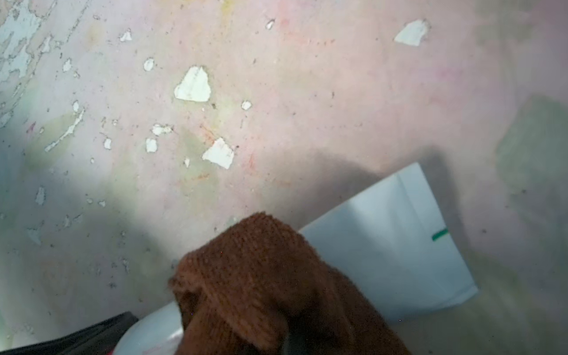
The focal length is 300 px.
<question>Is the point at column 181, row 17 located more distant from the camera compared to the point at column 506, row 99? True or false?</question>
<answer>True</answer>
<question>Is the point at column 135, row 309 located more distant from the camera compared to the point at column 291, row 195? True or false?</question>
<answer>True</answer>
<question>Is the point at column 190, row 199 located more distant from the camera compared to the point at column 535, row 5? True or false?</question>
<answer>True</answer>
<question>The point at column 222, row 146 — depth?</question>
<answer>14.3 cm</answer>
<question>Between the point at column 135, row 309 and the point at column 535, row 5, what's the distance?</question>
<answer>21.4 cm</answer>
